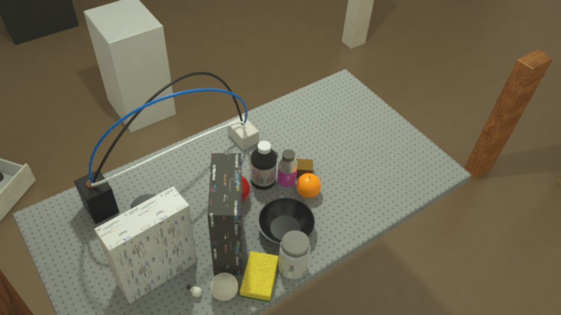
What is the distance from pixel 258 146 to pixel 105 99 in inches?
71.66

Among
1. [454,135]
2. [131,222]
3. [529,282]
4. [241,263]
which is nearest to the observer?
[131,222]

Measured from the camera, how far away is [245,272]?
1.073 m

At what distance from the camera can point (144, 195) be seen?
109.2 cm

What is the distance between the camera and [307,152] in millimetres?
1344

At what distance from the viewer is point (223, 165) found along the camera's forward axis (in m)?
1.005

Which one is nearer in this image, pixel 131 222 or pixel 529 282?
pixel 131 222

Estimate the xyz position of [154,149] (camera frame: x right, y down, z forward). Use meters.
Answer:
(-0.622, -0.042, 2.511)

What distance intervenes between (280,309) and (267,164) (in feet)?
3.241

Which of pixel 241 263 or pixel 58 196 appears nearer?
pixel 241 263

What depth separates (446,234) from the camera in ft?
7.392

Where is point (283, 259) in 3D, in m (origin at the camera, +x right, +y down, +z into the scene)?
(0.007, 0.211, 1.047)

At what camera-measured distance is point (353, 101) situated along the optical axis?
148.6 centimetres

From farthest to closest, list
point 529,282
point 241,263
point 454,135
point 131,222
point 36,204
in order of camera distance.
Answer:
point 454,135 → point 529,282 → point 36,204 → point 241,263 → point 131,222

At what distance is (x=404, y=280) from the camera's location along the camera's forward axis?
209.4 centimetres

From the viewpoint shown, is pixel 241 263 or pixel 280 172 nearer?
pixel 241 263

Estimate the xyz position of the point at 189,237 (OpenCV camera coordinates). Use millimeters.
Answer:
(-185, 162, 1029)

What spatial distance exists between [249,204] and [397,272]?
1.120m

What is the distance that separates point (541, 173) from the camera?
2.522 m

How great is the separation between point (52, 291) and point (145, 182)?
0.327 m

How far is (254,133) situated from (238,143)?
5.3cm

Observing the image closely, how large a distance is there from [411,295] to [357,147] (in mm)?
958

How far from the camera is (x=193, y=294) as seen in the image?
3.433 ft
